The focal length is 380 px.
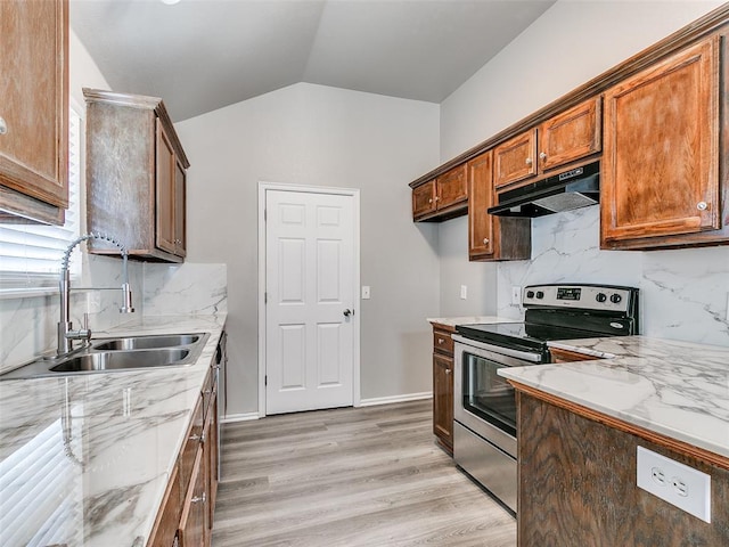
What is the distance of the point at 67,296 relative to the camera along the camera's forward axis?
1.59m

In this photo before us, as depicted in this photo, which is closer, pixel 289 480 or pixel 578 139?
pixel 578 139

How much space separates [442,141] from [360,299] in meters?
1.84

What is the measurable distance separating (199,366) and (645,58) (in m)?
2.15

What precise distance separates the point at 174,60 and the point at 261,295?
6.20ft

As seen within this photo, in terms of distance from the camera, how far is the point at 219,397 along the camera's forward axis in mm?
2283

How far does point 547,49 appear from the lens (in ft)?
8.67

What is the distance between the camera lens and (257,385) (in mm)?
3457

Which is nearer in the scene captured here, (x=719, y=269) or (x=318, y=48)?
(x=719, y=269)

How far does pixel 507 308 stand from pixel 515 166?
1.10 metres

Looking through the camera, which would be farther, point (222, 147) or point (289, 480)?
point (222, 147)

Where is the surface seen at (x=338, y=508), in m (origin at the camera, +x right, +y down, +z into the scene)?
(-0.14, 1.29, 2.10)

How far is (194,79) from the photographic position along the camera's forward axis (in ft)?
8.77

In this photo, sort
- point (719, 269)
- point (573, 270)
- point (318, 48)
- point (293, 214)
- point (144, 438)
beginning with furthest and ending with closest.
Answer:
point (293, 214) → point (318, 48) → point (573, 270) → point (719, 269) → point (144, 438)

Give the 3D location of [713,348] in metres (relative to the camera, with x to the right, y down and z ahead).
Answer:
(1.45, 0.31, 1.59)

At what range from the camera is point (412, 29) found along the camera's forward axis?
2803 millimetres

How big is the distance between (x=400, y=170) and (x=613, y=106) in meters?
2.32

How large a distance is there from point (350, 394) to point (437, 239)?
5.89ft

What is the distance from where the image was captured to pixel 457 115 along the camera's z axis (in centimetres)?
371

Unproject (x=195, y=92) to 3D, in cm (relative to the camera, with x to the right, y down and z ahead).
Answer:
(-127, -136, 288)

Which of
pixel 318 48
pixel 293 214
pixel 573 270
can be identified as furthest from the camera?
pixel 293 214

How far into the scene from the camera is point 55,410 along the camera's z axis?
0.96 metres

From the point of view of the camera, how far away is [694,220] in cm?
143
